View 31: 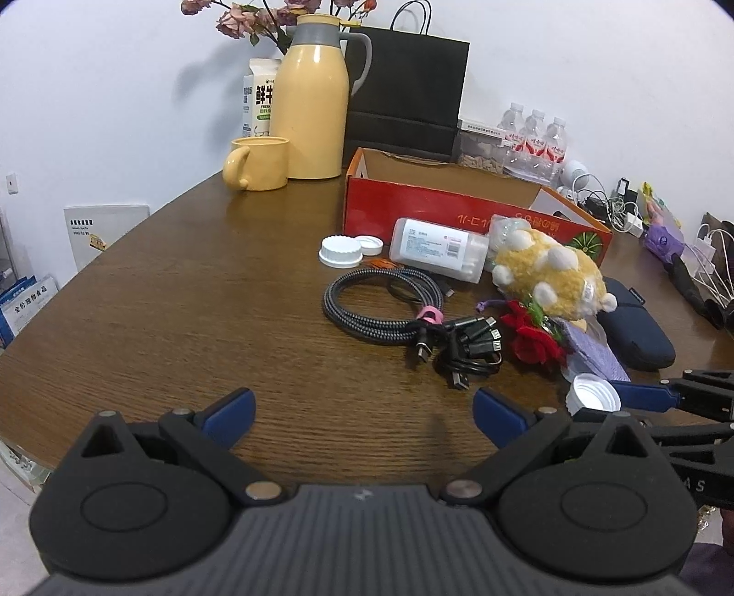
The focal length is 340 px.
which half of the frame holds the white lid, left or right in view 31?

right

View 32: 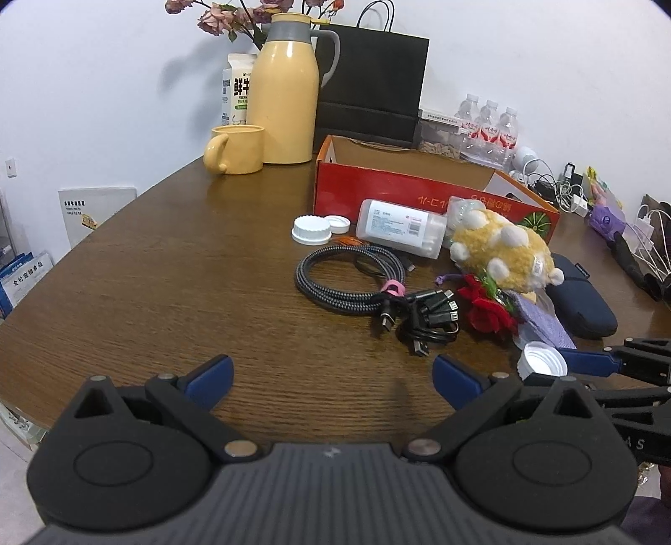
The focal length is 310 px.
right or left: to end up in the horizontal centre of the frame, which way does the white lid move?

left

